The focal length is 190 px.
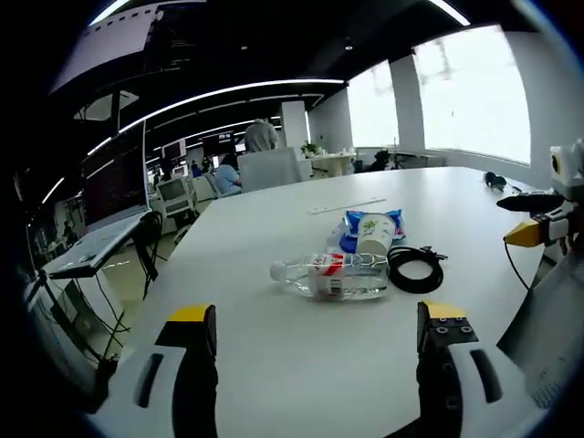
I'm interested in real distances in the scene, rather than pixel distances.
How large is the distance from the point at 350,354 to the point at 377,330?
0.047 meters

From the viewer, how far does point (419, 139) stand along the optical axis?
245.0 centimetres

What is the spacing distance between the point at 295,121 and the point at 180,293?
583.5 centimetres

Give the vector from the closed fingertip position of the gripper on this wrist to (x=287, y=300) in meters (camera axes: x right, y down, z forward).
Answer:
(-0.031, 0.064, 0.151)

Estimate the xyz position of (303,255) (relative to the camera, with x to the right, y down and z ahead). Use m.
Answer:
(-0.014, 0.062, 0.395)

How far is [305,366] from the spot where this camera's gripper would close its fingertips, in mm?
114

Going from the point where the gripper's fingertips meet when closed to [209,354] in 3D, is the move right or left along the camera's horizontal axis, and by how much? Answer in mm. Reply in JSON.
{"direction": "left", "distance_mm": 40}

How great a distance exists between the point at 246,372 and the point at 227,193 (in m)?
2.385

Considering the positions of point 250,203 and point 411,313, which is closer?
point 411,313

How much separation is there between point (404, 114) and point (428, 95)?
60.9 centimetres

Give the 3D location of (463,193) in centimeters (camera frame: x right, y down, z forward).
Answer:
(68.2, -13.9, 65.8)

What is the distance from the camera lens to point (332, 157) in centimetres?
337.0

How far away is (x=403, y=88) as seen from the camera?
2327 millimetres

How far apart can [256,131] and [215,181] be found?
35.00 inches

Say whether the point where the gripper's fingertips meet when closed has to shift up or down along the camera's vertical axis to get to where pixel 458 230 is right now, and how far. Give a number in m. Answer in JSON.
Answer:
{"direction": "up", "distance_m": 0.037}

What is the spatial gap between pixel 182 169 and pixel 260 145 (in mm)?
1555

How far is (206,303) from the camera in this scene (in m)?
0.274

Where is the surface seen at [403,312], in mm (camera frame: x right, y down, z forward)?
(125, 117, 219)

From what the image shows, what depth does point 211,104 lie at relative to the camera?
12.541ft

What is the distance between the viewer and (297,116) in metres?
5.134

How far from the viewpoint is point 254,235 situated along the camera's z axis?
0.511 metres

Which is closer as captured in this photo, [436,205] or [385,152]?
[436,205]

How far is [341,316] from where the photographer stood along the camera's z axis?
0.235 m

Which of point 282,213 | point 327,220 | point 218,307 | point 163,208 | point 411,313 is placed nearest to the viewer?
point 411,313

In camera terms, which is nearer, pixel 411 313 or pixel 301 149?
pixel 411 313

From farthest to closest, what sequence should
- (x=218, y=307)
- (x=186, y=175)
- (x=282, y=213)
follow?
(x=186, y=175), (x=282, y=213), (x=218, y=307)

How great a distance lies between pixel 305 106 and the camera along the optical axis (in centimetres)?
545.4
